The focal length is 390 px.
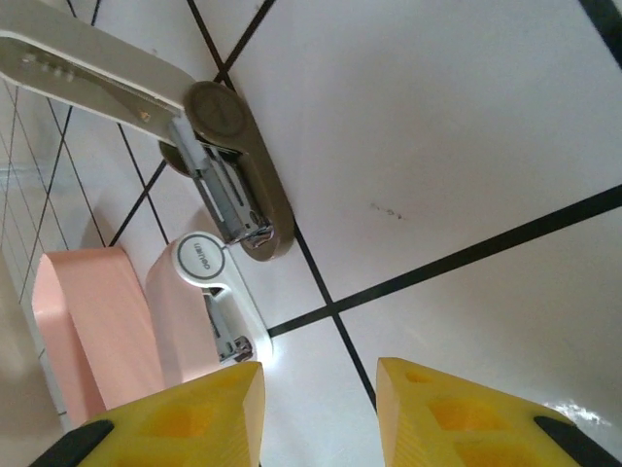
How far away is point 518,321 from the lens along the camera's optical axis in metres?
0.093

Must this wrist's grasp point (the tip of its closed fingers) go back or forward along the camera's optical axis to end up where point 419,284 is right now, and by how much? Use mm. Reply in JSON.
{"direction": "forward", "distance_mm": 17}

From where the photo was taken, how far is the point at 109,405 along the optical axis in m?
0.210

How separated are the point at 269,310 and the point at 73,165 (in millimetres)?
235

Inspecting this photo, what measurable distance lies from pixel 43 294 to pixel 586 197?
342mm

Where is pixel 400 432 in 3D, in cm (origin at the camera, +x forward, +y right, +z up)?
(6.8, 1.6, -3.5)

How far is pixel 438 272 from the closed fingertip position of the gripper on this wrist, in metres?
0.043

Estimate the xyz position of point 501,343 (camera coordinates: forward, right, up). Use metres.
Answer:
(0.097, 0.049, -0.027)

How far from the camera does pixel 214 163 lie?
0.443 feet

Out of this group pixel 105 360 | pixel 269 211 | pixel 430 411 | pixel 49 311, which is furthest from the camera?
pixel 49 311

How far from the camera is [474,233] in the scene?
0.316 feet

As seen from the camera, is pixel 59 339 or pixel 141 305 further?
pixel 59 339

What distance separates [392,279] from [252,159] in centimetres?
6.4

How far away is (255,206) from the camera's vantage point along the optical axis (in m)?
0.136

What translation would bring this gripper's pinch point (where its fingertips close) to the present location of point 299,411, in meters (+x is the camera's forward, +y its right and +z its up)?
(0.070, -0.007, -0.040)

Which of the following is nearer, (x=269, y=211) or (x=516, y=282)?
(x=516, y=282)

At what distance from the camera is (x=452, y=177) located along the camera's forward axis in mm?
97

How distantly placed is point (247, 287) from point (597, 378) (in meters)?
0.125

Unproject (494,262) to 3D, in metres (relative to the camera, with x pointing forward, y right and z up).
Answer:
(0.094, 0.045, -0.006)

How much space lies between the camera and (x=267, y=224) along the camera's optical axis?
0.448 ft

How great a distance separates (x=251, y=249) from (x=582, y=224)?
10.3 cm

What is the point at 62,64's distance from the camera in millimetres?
116

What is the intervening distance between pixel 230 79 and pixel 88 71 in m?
0.049

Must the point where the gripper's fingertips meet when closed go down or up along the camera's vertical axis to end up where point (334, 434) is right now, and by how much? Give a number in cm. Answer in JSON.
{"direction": "down", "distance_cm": 4.3}

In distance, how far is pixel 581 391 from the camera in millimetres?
87

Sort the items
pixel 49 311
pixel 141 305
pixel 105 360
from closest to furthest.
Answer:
pixel 105 360 < pixel 141 305 < pixel 49 311

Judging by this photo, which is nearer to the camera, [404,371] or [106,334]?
[404,371]
